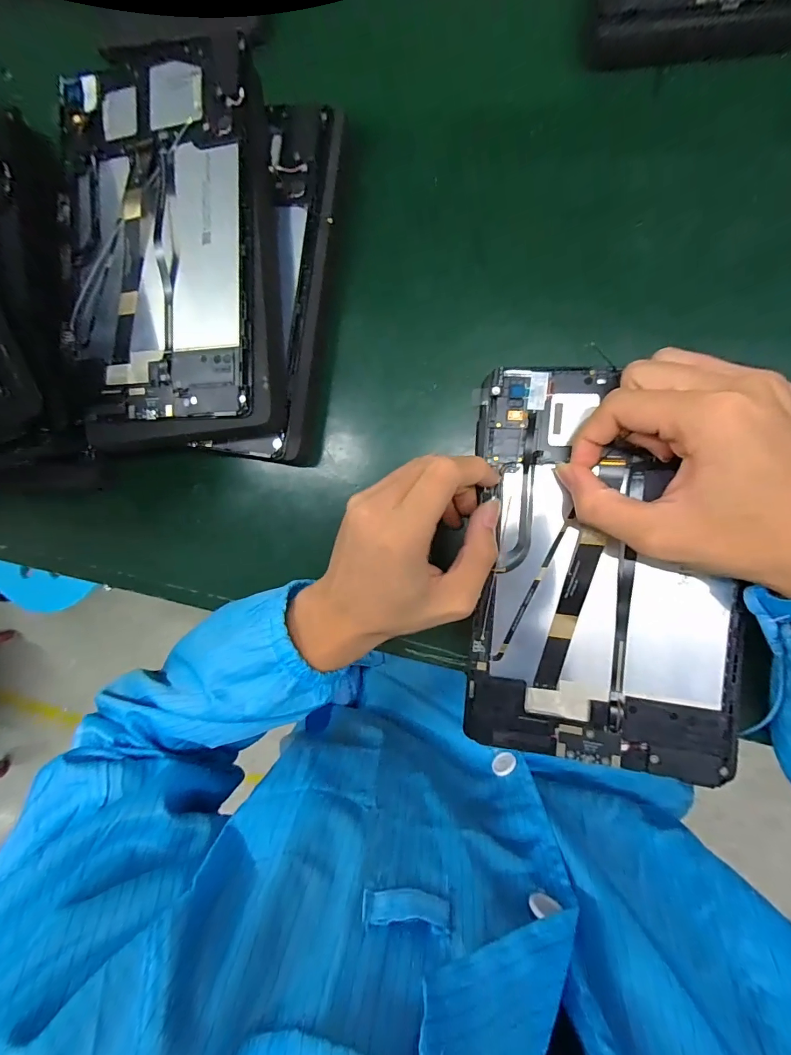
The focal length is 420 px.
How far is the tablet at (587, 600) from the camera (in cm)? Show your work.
Endpoints: (610, 368), (608, 767)
Actual size ≈ 24.2 cm
Apparent size = √((610 - 608)² + (767 - 368)²) = 399 px
Distance from the camera = focal length × actual size / apparent size = 420 × 24.2 / 399 = 25.5 cm
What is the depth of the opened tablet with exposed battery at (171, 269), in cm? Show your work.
Endpoints: (153, 44), (182, 443)
Actual size ≈ 27.5 cm
Apparent size = √((182 - 153)² + (443 - 44)²) = 400 px
Distance from the camera = focal length × actual size / apparent size = 420 × 27.5 / 400 = 28.9 cm
